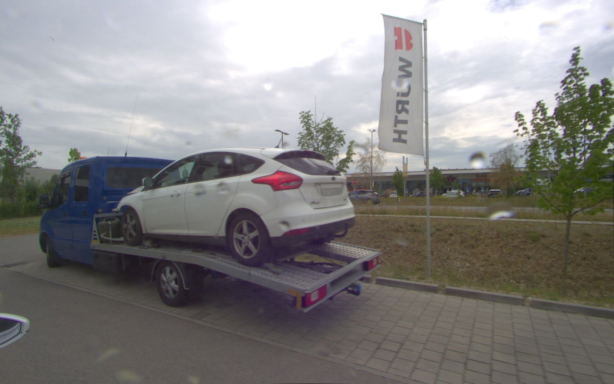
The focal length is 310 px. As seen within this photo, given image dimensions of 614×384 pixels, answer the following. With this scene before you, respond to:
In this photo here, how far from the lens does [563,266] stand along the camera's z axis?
9068 millimetres

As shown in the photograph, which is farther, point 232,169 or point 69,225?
point 69,225

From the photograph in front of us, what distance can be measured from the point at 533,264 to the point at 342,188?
27.8ft

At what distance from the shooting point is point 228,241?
3973mm

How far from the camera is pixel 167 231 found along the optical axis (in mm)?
4638

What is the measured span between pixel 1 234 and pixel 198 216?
40.5ft

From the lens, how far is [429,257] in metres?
11.0

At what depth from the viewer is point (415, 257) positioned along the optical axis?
11154 mm

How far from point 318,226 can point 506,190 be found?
36.4 m

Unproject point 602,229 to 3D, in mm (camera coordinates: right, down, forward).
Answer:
(9278, 969, 9861)

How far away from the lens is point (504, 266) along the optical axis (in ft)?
32.0

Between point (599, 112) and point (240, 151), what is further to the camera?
point (599, 112)

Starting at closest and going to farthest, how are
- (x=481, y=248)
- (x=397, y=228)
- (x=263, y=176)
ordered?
(x=263, y=176) < (x=481, y=248) < (x=397, y=228)

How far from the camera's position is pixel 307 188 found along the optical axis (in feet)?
11.9

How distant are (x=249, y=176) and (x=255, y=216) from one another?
50 cm

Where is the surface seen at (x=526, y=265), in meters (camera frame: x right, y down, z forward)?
(6.64, 1.97, 9.50)

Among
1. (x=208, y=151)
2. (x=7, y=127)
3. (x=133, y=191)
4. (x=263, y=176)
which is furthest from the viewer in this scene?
(x=7, y=127)

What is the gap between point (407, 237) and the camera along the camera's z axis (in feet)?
39.3

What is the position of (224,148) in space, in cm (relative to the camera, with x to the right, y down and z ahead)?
(-118, -67, 447)

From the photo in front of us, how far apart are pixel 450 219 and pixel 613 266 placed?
201 inches

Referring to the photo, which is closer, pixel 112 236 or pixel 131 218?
pixel 131 218

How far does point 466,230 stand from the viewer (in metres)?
11.5

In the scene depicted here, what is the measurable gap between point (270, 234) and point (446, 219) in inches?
451
